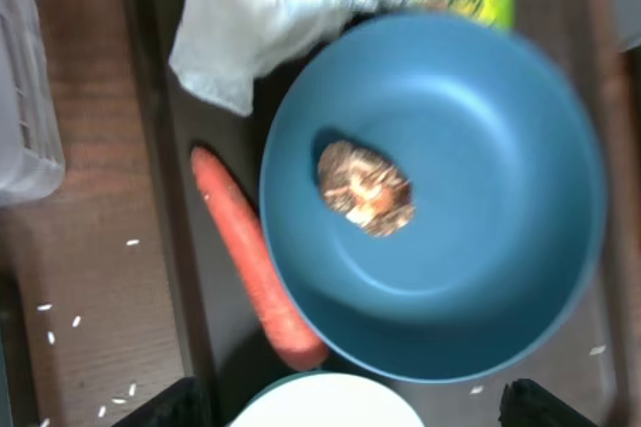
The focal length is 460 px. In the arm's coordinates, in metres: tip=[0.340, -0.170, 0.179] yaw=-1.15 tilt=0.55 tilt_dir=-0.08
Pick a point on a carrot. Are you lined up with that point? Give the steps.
Carrot: at (301, 348)
Spot straight below the gripper: (274, 309)
Gap right in the picture ≈ 0.015 m
Gap up in the picture ≈ -0.022 m
Picture right, in the arm's axes = (cos(yaw), sin(yaw)) = (cos(-1.15), sin(-1.15)) = (0.408, -0.913)
Picture up, in the arm's axes = (-sin(yaw), cos(yaw)) = (0.913, 0.408)
Move = gap right * picture right + gap up * picture up = 0.015 * (0.408, -0.913) + (-0.022) * (0.913, 0.408) = (-0.014, -0.023) m
Target = tip + move = (0.340, -0.170) + (-0.014, -0.023) = (0.326, -0.193) m
Distance to move = sqrt((-0.014)^2 + (-0.023)^2) = 0.027 m
Lined up (within 0.02 m)? 0.027 >= 0.02, so no
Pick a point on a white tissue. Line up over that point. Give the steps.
White tissue: at (253, 24)
Spot straight below the gripper: (274, 309)
Gap right in the picture ≈ -0.013 m
Gap up in the picture ≈ 0.157 m
Picture right, in the arm's axes = (cos(yaw), sin(yaw)) = (cos(-1.15), sin(-1.15)) = (0.408, -0.913)
Picture up, in the arm's axes = (-sin(yaw), cos(yaw)) = (0.913, 0.408)
Move = gap right * picture right + gap up * picture up = -0.013 * (0.408, -0.913) + 0.157 * (0.913, 0.408) = (0.138, 0.076) m
Target = tip + move = (0.340, -0.170) + (0.138, 0.076) = (0.478, -0.094) m
Distance to move = sqrt(0.138^2 + 0.076^2) = 0.158 m
Lined up before the move (within 0.02 m)? 0.158 >= 0.02, so no
